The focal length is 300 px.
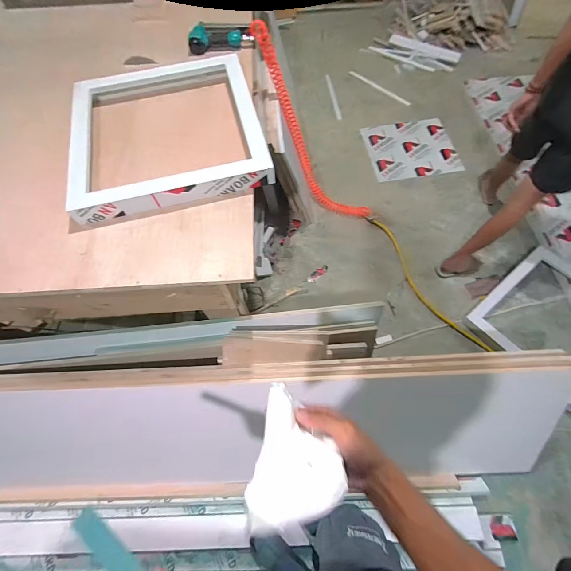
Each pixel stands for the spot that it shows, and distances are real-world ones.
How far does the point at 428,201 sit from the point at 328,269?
77.6 cm

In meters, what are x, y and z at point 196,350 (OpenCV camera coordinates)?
(-0.315, 0.229, 1.071)

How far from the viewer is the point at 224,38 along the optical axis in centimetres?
112.5

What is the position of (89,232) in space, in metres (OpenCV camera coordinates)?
(-0.532, -0.145, 0.827)

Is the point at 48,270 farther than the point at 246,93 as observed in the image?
No

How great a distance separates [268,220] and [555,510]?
1819 mm

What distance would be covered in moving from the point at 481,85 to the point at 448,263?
136.5 centimetres

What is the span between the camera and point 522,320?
1.510 m

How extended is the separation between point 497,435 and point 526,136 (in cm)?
121.7

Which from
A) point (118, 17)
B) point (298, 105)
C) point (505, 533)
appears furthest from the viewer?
point (298, 105)

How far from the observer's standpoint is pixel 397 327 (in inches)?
59.10

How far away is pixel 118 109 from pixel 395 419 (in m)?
1.414

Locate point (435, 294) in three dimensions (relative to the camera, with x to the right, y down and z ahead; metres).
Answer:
(0.772, 0.045, 1.569)

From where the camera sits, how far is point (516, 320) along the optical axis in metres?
1.524

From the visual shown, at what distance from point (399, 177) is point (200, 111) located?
1.327m

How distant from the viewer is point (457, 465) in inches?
46.11

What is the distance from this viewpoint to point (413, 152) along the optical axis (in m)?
1.972

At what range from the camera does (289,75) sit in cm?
222.8

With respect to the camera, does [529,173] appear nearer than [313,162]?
Yes

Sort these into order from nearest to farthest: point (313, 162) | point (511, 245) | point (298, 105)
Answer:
point (511, 245), point (313, 162), point (298, 105)

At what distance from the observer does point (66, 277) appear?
774mm

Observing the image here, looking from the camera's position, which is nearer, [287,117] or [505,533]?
[505,533]

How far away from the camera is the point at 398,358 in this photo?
102.9cm
